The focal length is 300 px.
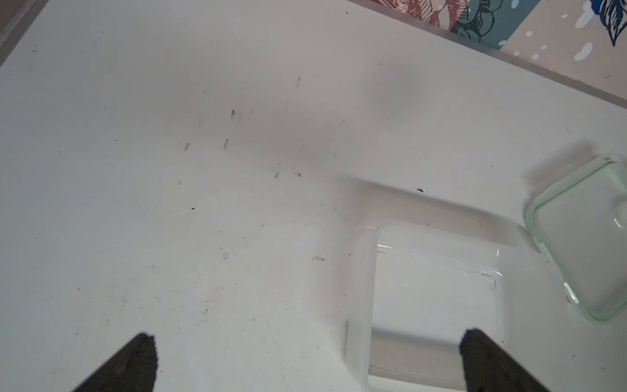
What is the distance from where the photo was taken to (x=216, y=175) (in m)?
0.324

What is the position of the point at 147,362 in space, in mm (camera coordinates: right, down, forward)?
(-50, 46, 93)

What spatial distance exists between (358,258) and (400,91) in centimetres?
21.8

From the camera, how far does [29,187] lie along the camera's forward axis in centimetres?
28.3

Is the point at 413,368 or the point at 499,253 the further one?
the point at 499,253

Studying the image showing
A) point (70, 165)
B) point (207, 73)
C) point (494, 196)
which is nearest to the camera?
point (70, 165)

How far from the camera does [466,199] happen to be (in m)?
0.382

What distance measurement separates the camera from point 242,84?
0.358 meters

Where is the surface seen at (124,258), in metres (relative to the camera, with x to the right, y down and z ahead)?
(-0.180, 0.055, 0.286)

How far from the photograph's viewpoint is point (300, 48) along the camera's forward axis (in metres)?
0.389

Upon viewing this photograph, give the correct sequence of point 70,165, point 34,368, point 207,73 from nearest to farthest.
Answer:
point 34,368, point 70,165, point 207,73

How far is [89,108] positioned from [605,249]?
0.641 meters

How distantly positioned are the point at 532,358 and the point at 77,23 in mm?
625

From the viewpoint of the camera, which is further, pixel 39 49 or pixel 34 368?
pixel 39 49

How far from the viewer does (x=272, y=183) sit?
335 mm

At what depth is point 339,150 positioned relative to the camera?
0.362 meters

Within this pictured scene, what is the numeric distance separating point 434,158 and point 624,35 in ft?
1.166

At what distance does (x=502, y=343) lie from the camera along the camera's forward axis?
34.4 centimetres

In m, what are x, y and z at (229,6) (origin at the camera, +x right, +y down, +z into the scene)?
(-0.112, -0.237, 0.384)

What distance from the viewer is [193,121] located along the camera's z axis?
334 millimetres

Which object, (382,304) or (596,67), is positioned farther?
(596,67)

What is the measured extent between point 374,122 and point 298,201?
5.57 inches

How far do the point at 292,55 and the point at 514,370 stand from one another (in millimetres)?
378
